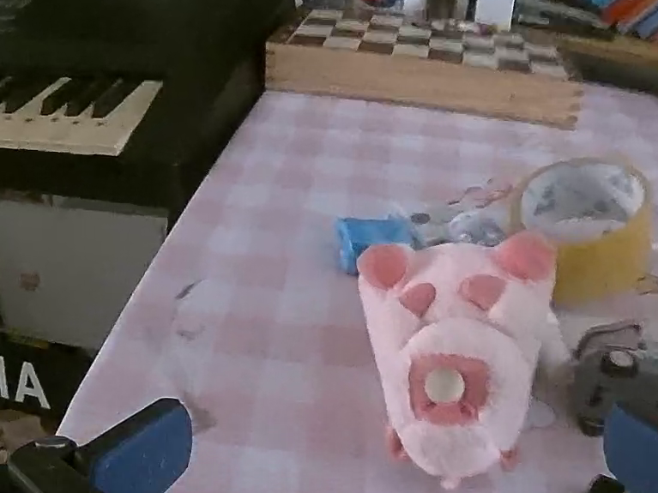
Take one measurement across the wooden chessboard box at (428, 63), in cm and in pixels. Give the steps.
Real size ≈ 27.9 cm
Edges: (268, 42), (580, 83)
Size in the image = √((580 − 268)² + (83 − 42)²) = 315 px
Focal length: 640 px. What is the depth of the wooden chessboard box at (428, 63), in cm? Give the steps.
Depth = focal length × real size ÷ size in the image = 640 × 27.9 ÷ 315 = 56.7 cm
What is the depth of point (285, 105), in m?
0.543
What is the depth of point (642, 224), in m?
0.340
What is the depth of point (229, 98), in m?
0.500
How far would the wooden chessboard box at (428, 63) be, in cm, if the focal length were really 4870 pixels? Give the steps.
Depth = focal length × real size ÷ size in the image = 4870 × 27.9 ÷ 315 = 431.3 cm
